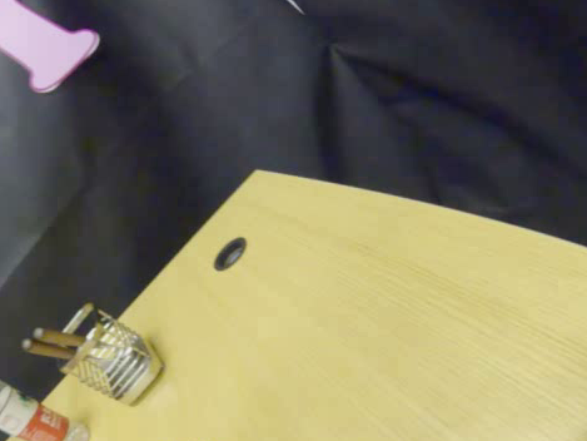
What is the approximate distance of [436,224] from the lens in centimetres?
35.6

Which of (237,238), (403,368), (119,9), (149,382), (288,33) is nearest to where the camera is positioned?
(403,368)

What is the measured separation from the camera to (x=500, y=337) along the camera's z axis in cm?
23.3

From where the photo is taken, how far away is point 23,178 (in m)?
0.62

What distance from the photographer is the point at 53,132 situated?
0.64m

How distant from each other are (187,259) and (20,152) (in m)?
0.40

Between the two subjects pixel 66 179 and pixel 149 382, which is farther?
pixel 66 179

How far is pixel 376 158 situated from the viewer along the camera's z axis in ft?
3.02

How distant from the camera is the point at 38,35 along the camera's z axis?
0.58 meters

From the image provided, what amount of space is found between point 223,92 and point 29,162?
1.338 ft

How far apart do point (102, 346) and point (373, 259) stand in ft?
0.98

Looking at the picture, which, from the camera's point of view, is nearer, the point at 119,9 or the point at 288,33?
the point at 119,9

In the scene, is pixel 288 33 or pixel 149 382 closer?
pixel 149 382

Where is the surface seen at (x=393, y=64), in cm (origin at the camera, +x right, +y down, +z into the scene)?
(21.1, -35.4, 72.5)

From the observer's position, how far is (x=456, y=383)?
8.86 inches

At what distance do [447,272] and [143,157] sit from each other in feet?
2.04

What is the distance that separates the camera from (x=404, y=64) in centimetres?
70.5

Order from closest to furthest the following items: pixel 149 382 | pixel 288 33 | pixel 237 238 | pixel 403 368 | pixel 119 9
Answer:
1. pixel 403 368
2. pixel 149 382
3. pixel 237 238
4. pixel 119 9
5. pixel 288 33

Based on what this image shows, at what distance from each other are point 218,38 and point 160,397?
744 mm

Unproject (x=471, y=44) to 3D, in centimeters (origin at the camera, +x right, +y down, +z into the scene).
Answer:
(30.7, -33.6, 55.1)

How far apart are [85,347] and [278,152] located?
23.90 inches

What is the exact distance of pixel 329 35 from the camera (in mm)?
769

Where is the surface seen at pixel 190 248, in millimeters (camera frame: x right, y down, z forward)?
(-170, 53, 655)
